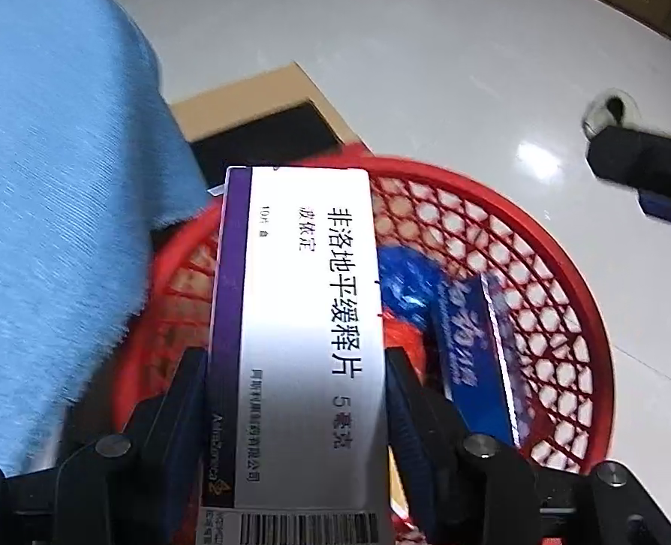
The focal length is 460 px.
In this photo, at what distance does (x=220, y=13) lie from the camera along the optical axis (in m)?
1.279

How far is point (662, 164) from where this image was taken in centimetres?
10.8

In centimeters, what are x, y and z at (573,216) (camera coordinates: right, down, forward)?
(54.6, -11.8, 95.0)

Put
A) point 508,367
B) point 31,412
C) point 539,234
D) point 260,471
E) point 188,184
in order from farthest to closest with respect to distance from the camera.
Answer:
point 188,184 > point 539,234 > point 508,367 > point 31,412 > point 260,471

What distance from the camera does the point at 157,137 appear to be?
0.253m

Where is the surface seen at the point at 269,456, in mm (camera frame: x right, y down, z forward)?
(-14, 42, 98)

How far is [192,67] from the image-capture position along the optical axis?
3.730ft

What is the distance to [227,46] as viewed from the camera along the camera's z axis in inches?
46.72

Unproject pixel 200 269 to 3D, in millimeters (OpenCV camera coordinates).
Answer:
(-70, -1, 234)

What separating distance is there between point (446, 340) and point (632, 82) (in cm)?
154.0

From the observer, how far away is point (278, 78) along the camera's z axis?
0.470 metres

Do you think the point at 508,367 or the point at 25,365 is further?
the point at 508,367

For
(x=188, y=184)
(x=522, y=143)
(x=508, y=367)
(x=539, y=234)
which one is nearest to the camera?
(x=508, y=367)

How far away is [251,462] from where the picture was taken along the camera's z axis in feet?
0.318

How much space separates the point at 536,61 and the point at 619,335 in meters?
0.884

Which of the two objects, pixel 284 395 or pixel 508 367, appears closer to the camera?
pixel 284 395

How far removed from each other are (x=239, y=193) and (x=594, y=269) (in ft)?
3.126

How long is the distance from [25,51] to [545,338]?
14.97 inches

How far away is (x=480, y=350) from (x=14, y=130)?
0.273 meters

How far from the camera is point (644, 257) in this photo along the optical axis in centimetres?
90.5

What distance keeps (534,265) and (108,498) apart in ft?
0.795

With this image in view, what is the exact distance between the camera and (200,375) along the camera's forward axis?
0.344ft
